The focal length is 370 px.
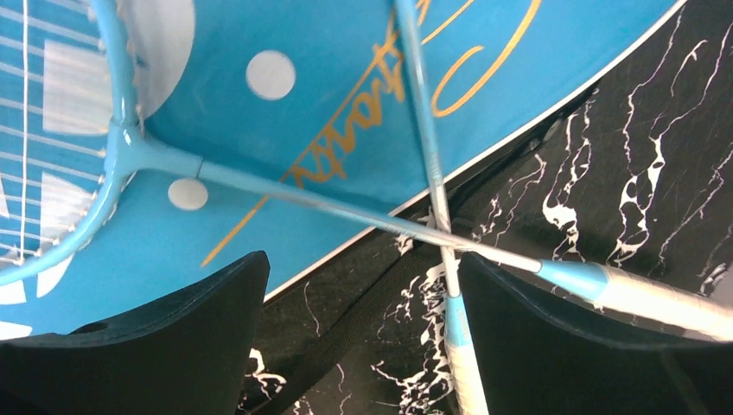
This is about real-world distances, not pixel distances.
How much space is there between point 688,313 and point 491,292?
24.1 cm

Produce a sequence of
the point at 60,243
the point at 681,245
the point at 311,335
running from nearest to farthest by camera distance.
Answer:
the point at 60,243
the point at 311,335
the point at 681,245

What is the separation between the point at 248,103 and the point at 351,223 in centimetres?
7.4

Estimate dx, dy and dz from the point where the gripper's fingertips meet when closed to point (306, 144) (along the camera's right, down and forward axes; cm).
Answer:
(-2.4, -4.8, 0.9)

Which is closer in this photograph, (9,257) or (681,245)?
(9,257)

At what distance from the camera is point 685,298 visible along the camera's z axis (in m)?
0.254

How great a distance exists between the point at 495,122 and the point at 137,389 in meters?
0.158

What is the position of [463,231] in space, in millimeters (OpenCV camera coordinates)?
(54, 11, 209)

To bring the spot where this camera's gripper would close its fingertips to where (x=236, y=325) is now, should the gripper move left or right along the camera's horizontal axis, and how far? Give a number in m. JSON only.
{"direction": "left", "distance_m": 0.039}

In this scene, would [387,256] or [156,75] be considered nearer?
[156,75]

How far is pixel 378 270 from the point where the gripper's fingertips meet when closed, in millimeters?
79

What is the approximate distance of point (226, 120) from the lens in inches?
5.75

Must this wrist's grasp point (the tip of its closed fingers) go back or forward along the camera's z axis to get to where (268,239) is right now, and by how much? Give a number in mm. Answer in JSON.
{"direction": "forward", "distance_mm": 31}

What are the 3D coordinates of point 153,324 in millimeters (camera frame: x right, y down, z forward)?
(-43, 23, 75)

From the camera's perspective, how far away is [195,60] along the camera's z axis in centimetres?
13.2

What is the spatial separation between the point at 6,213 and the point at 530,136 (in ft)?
0.753

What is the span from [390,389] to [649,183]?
24.1 cm

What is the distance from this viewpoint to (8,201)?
0.146 m

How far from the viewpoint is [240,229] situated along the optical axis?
0.174 meters

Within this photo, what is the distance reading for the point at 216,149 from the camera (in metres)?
0.151

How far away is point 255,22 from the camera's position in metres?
0.130

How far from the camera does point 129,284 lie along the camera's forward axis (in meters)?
0.179

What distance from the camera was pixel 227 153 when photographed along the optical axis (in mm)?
153

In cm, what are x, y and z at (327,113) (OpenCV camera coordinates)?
(-1.6, -4.0, 15.3)

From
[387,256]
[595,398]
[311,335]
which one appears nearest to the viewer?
[595,398]

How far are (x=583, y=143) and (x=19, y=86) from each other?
24.8 cm

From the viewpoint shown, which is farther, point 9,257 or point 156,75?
point 9,257
